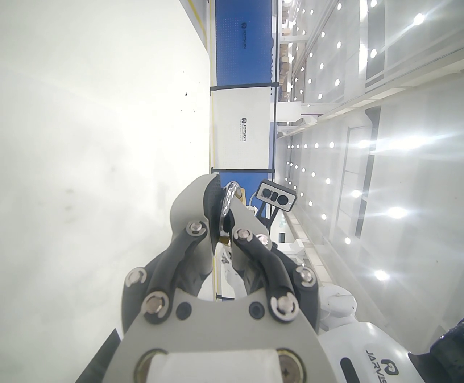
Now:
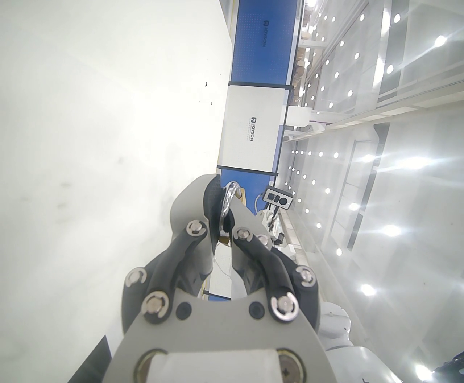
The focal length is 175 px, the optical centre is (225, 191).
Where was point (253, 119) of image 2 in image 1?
[244, 119]
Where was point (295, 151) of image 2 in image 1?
[291, 146]
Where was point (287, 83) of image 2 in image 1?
[273, 80]
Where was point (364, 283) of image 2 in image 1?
[377, 269]
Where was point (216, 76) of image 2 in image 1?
[196, 85]
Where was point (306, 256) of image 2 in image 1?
[315, 249]
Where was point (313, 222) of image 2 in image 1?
[317, 214]
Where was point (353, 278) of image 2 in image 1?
[365, 264]
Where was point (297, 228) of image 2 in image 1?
[303, 222]
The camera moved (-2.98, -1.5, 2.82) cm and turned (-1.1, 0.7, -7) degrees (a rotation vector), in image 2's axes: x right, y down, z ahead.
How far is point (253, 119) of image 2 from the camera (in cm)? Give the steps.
Match in image 1: (244, 119)
Lens distortion: small
Without the rotation = (244, 119) rotated by (1.1, -0.7, 7) degrees = (251, 118)
Disparity in x = 251 - 253 = -2 px, too small to triangulate
Estimated depth ≈ 291.0 cm
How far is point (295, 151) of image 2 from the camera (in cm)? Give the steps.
Match in image 1: (291, 146)
Lens distortion: small
Without the rotation = (291, 146) rotated by (1.1, -0.7, 7) degrees = (294, 151)
Disparity in x = 294 - 295 = -1 px, too small to triangulate
Estimated depth ≈ 630.1 cm
